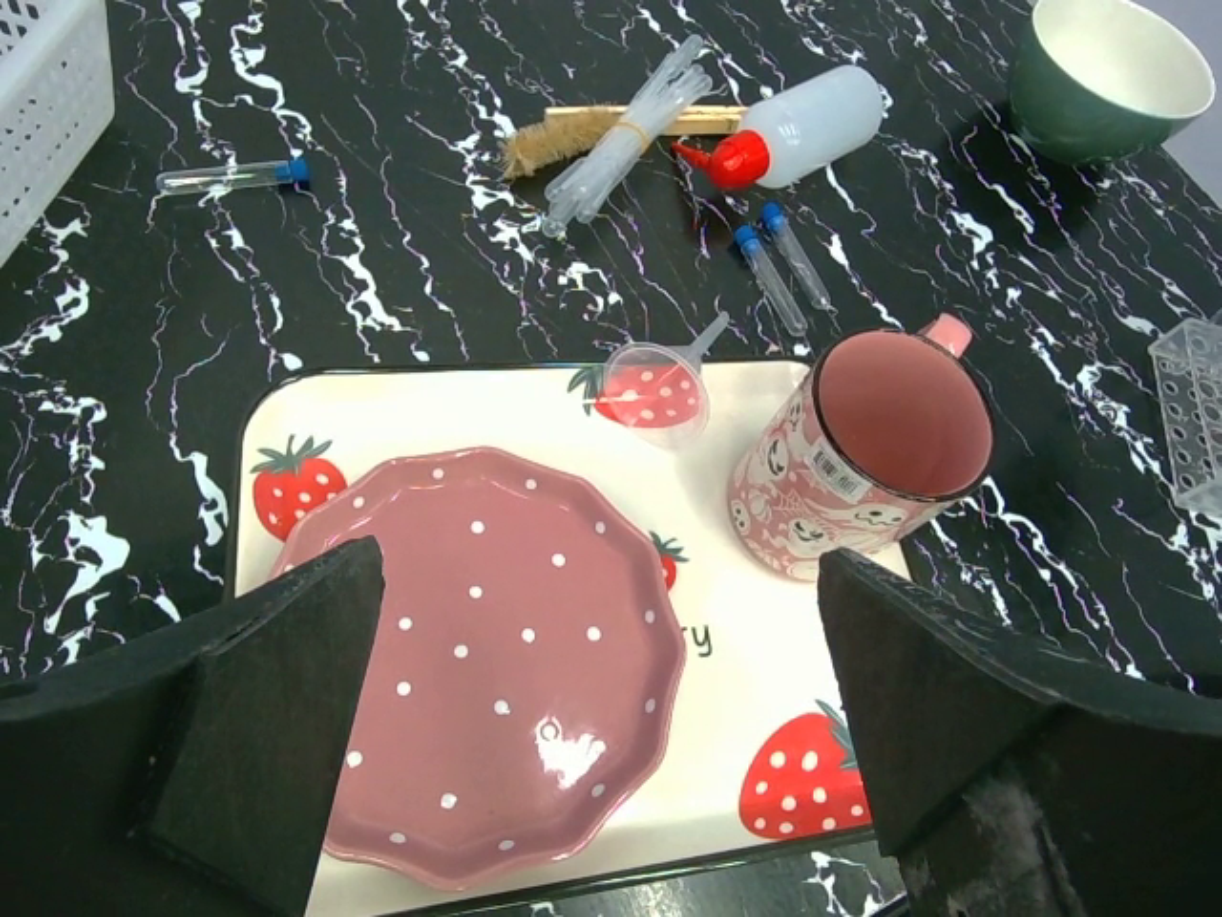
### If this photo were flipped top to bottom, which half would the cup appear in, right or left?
Right

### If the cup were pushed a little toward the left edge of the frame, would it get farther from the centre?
No

